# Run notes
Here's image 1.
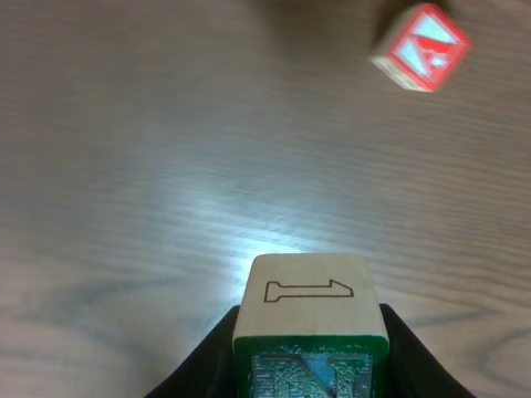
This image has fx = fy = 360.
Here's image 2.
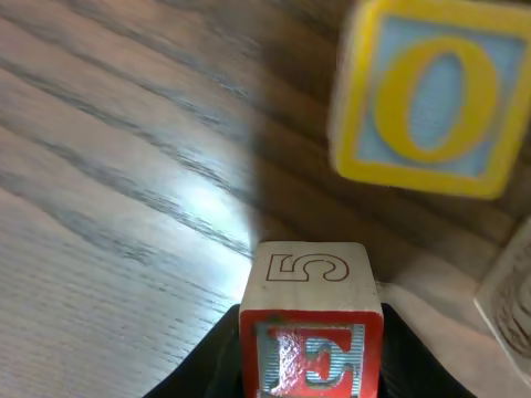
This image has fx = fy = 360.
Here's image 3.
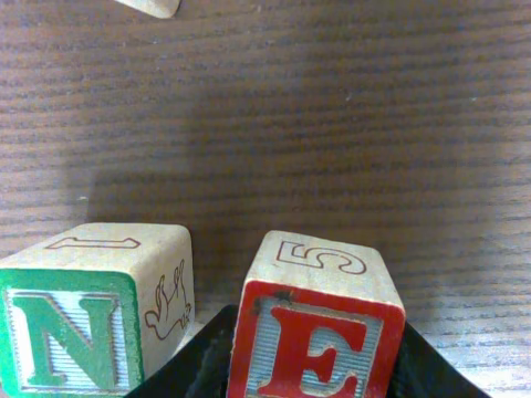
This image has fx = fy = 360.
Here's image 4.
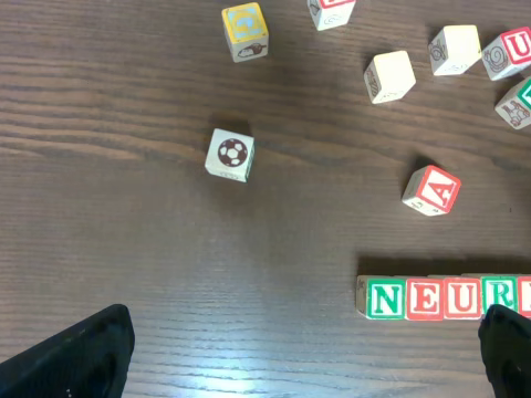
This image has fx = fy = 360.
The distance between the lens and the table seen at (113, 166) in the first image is 0.216 m.
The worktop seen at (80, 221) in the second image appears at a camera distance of 0.108 m.
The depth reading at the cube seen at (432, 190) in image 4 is 0.266 m.
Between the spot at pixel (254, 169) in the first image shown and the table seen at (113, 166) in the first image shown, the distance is 0.080 m.
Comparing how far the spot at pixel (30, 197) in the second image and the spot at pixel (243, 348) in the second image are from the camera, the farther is the spot at pixel (30, 197) in the second image.
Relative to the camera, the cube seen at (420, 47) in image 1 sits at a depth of 0.160 m.
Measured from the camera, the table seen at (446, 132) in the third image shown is 0.082 m away.
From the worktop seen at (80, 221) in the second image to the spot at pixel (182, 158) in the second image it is 0.037 m.
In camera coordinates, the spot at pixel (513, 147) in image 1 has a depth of 0.203 m.
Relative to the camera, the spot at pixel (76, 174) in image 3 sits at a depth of 0.099 m.
